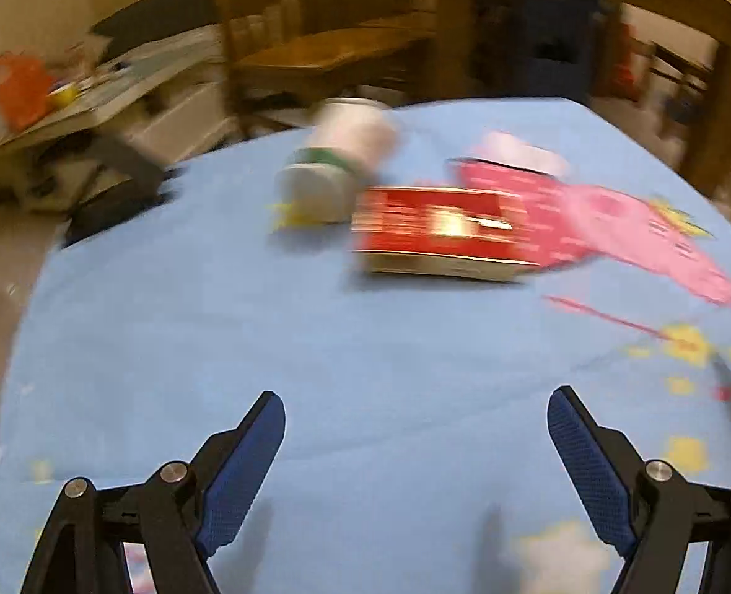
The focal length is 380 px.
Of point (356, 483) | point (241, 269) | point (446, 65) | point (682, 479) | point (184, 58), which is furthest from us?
point (184, 58)

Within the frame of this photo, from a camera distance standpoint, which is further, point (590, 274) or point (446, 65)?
point (446, 65)

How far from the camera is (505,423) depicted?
154 millimetres

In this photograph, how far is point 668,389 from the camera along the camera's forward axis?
0.142m

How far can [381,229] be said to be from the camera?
222mm

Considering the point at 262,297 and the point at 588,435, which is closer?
the point at 588,435

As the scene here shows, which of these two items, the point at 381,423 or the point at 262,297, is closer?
the point at 381,423

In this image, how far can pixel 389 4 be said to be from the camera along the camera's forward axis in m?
1.136

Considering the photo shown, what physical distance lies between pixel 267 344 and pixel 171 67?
4.382 feet

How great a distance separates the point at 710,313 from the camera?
0.166 meters

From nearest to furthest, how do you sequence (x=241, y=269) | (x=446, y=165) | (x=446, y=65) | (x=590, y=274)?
(x=590, y=274) < (x=241, y=269) < (x=446, y=165) < (x=446, y=65)

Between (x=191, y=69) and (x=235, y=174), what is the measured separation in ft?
4.359

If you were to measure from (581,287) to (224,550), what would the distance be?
23.0cm

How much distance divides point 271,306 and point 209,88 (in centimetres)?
146.3

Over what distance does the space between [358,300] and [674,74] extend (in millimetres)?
2286

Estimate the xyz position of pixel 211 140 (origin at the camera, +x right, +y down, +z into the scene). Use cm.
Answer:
(-63.9, -62.3, 135.8)

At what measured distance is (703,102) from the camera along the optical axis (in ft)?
1.927

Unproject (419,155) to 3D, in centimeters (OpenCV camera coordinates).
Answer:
(4.3, -11.8, 30.1)

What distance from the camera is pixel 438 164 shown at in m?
0.289

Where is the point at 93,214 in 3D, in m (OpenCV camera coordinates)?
(-0.282, -0.082, 0.309)

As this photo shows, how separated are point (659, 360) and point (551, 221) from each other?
121mm

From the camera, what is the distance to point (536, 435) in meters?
0.147

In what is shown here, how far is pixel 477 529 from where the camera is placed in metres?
0.126
